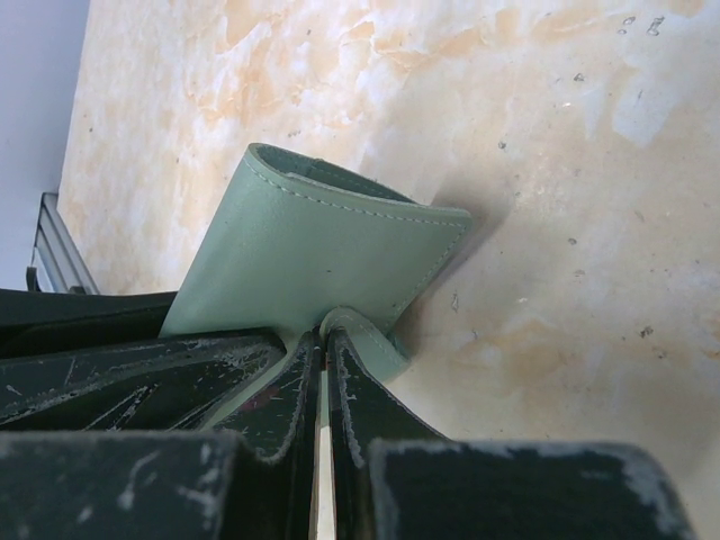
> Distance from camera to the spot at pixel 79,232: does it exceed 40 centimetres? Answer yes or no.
Yes
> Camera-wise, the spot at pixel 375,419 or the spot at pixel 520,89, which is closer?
The spot at pixel 375,419
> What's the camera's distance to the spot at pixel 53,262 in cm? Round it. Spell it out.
Fifty-three centimetres
